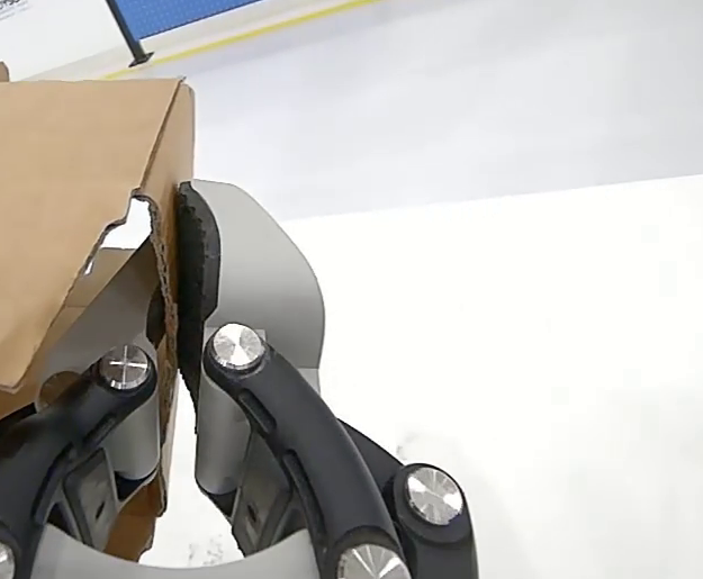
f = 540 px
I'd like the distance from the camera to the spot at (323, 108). Approx. 2.085 meters.
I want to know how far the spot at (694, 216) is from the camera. Approx. 0.443 meters.
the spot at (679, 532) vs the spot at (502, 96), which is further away The spot at (502, 96).
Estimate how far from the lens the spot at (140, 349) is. Approx. 0.084 meters.
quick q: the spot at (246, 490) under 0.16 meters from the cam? Yes.
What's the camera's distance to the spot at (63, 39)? Approx. 2.872 meters.
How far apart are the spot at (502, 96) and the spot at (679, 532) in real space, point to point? Approx. 1.725 meters.
